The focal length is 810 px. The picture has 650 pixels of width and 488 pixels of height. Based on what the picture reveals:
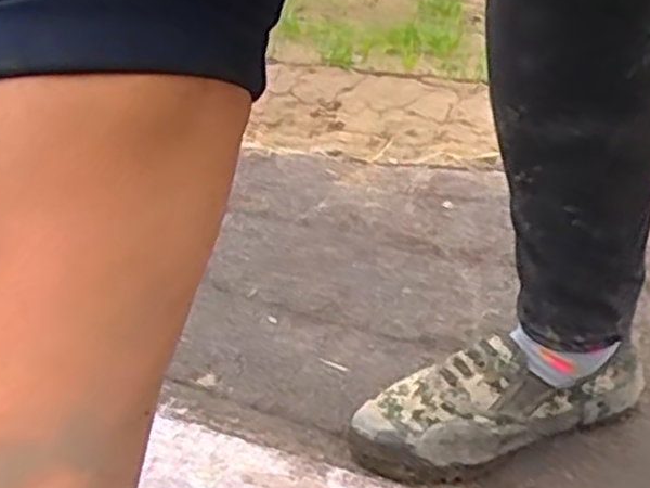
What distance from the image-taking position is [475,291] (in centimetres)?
79.5

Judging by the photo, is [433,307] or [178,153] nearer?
[178,153]

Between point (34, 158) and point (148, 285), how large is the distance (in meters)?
0.047

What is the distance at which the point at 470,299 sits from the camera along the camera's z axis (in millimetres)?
783

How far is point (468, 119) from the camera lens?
1.466 m

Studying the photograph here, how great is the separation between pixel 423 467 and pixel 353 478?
0.170ft

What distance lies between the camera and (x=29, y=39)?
0.213m

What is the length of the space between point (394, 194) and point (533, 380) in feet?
1.422

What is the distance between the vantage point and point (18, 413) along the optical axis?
8.06 inches

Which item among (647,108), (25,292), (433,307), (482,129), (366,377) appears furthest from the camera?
(482,129)

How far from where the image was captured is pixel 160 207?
0.733ft

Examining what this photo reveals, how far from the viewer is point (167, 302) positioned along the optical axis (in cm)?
22.8

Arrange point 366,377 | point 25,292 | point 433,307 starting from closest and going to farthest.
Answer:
point 25,292, point 366,377, point 433,307

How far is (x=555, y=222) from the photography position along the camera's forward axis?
0.528 meters

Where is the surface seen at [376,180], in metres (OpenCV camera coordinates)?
(0.064, -0.081, 1.058)

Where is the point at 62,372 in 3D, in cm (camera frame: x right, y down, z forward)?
(-7.0, 3.4, 20.8)

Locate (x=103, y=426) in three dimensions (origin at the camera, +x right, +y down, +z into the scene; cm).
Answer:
(-6.1, 5.0, 21.5)

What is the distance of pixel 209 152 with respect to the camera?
235 millimetres

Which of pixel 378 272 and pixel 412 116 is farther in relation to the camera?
pixel 412 116

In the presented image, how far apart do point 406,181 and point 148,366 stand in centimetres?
83.3

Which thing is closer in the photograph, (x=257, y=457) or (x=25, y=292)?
(x=25, y=292)

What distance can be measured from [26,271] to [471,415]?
1.437ft

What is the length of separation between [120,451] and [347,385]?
0.474m
